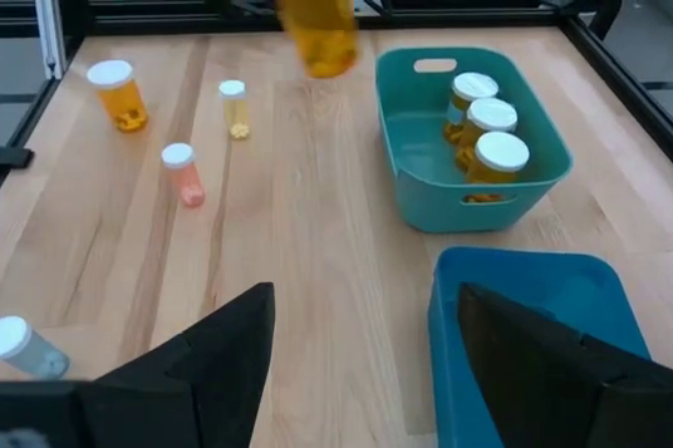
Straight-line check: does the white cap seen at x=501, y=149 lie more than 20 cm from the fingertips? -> Yes.
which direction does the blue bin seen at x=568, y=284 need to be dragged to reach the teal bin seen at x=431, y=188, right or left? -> Left.
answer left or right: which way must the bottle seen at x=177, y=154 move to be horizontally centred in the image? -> Right.
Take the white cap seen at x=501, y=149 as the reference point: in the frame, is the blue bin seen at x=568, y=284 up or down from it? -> Down.
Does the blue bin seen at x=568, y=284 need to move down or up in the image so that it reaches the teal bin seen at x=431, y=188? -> Up.
